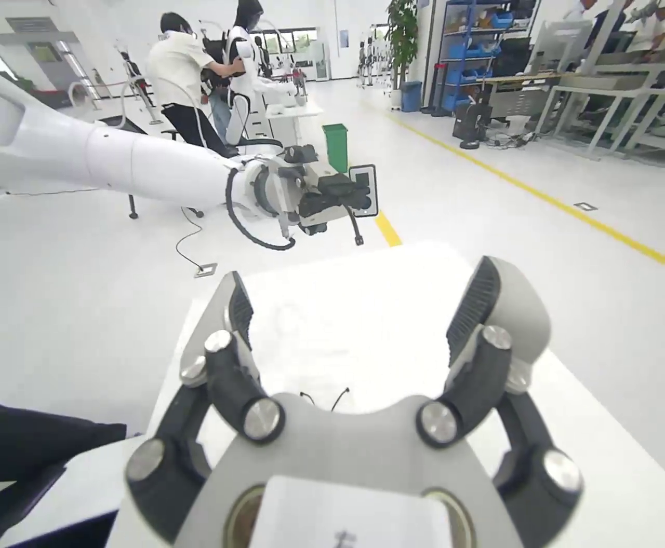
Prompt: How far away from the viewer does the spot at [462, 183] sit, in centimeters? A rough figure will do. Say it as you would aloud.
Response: Two hundred thirty-seven centimetres

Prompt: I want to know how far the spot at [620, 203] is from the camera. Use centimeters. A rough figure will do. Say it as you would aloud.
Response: One hundred ninety-four centimetres

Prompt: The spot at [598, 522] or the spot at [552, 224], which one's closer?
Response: The spot at [598, 522]

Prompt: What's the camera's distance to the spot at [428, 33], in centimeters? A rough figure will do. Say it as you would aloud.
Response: Three hundred eighty-nine centimetres

